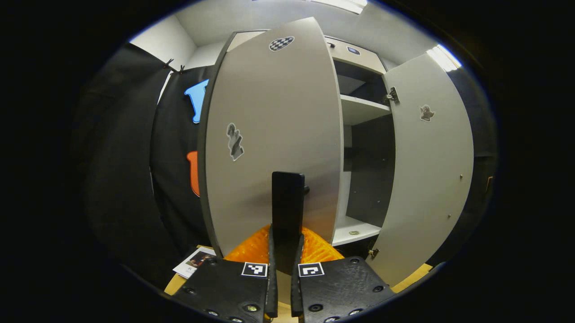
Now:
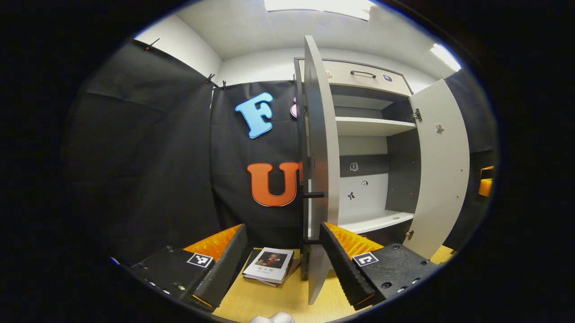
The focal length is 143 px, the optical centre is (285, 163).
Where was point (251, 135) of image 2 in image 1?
[195, 120]
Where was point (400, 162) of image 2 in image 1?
[363, 159]
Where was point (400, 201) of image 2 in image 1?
[363, 209]
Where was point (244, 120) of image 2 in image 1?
[190, 103]
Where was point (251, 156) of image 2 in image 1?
[192, 142]
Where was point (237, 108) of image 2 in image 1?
[186, 92]
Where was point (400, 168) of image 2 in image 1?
[363, 166]
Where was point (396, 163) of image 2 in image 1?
[359, 160]
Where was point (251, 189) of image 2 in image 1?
[190, 180]
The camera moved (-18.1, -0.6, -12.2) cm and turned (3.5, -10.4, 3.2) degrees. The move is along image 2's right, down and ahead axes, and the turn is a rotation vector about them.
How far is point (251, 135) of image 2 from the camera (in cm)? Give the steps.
In image 1: (195, 120)
Lens distortion: too large to triangulate
Depth by eye ≈ 87.5 cm
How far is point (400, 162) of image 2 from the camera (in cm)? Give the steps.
In image 1: (363, 159)
Lens distortion: too large to triangulate
Depth by eye ≈ 54.1 cm
